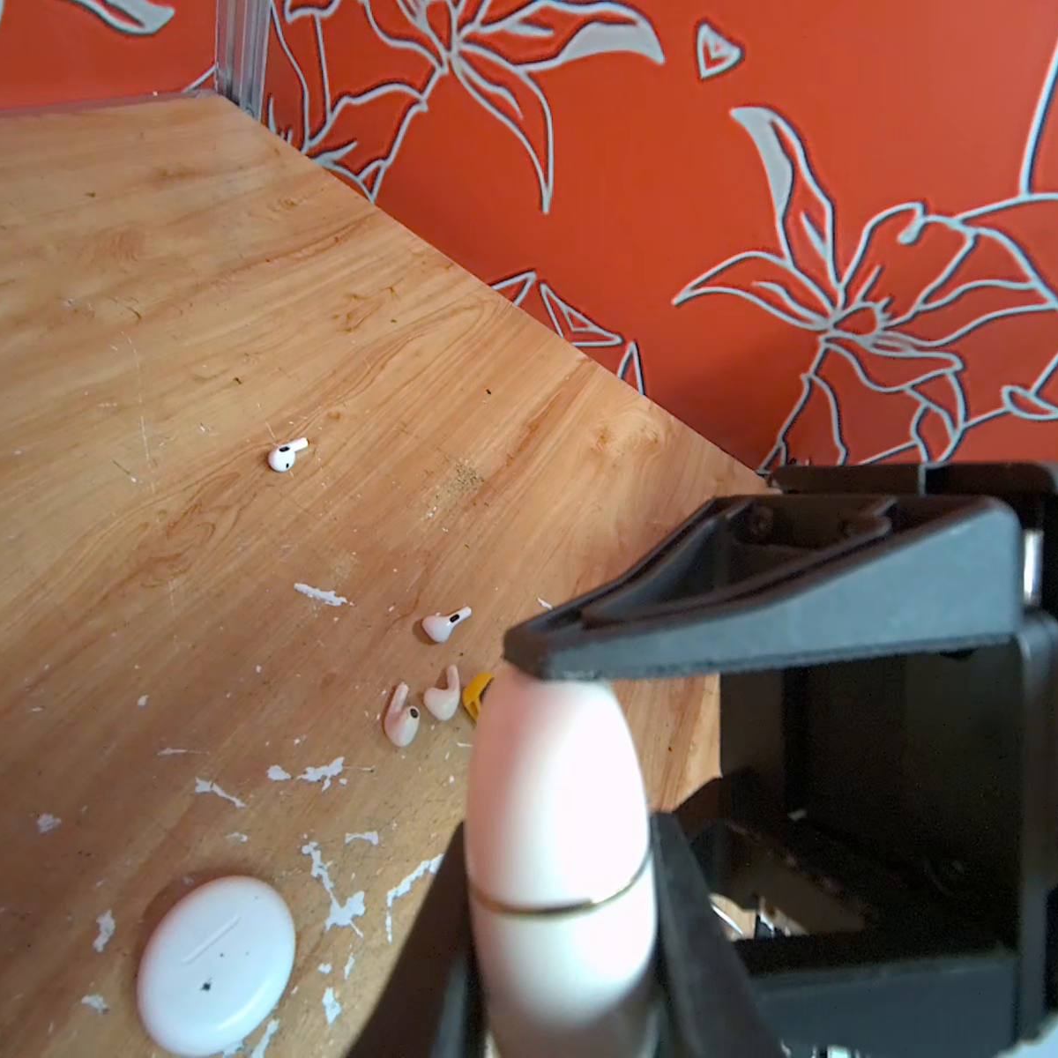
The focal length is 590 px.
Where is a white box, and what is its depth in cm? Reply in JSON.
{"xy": [216, 964], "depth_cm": 20.8}
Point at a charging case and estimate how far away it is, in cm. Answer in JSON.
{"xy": [553, 779], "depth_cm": 6.8}
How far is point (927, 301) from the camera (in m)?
0.552
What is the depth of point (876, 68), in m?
0.475
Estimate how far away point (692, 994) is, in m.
0.062
